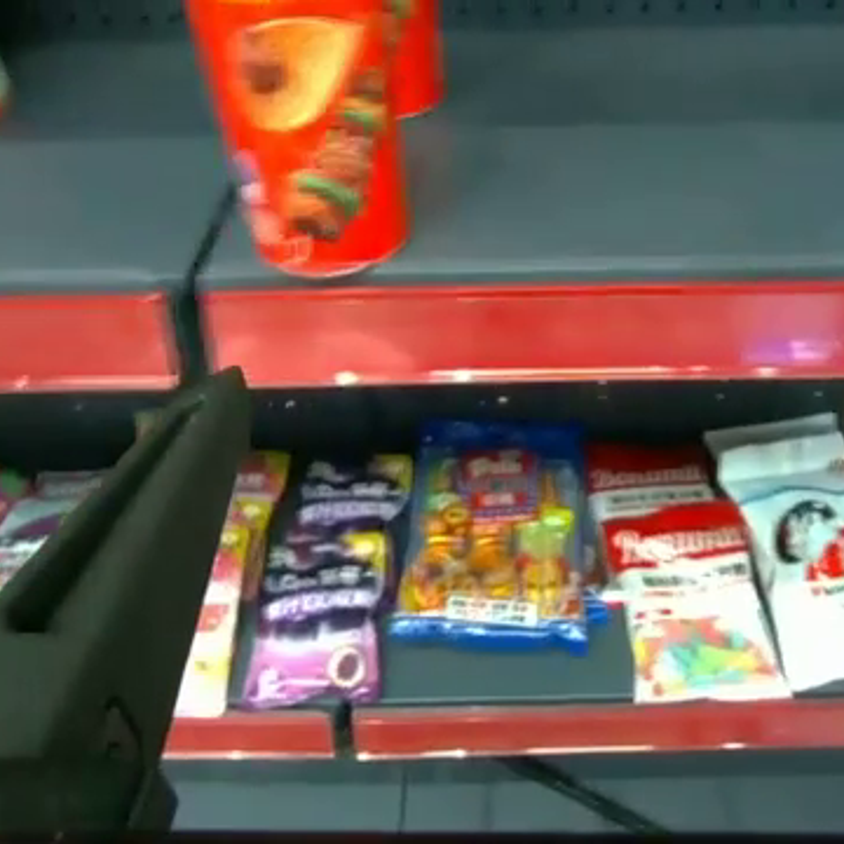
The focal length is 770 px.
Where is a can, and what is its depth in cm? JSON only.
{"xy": [294, 55], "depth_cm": 25.3}
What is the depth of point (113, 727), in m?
0.080
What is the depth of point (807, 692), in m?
0.617
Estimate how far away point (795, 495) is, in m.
0.681
